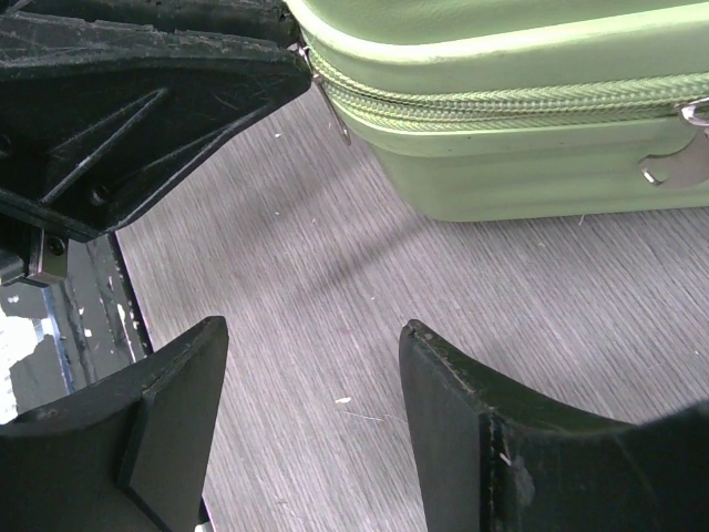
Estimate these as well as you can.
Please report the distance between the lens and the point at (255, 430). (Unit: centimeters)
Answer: ~25.4cm.
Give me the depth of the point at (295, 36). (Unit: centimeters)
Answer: ~13.4cm.
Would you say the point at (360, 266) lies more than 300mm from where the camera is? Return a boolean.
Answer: False
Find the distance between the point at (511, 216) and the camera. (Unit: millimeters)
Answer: ~210mm.
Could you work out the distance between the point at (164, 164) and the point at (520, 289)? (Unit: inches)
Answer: ~6.6in.
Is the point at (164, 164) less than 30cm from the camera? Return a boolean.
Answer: True
